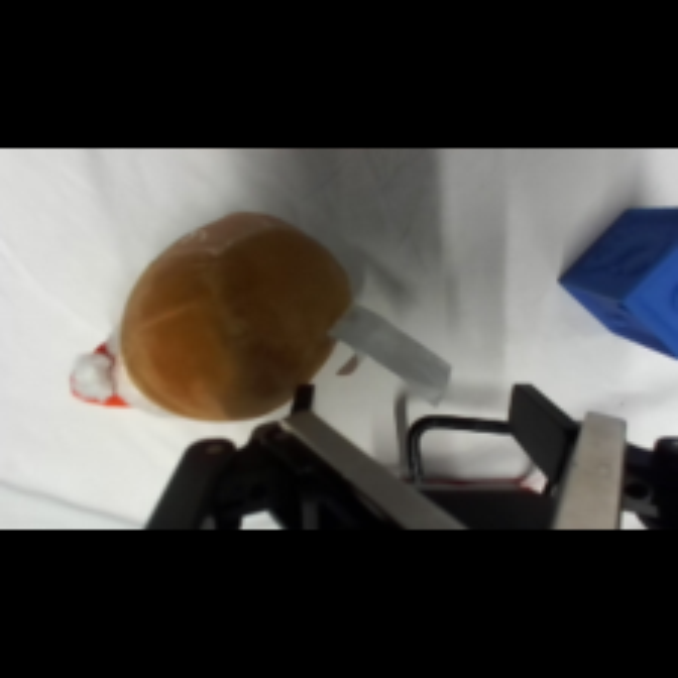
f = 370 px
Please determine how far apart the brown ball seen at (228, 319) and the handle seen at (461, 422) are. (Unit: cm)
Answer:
17.2
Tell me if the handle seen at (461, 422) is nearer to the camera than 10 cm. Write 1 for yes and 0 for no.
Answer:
0
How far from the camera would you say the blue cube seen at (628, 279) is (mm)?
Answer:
182
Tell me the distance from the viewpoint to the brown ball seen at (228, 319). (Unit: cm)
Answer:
14.0
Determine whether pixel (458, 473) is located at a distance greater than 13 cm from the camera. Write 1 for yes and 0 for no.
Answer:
1
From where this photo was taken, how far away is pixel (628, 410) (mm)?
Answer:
255
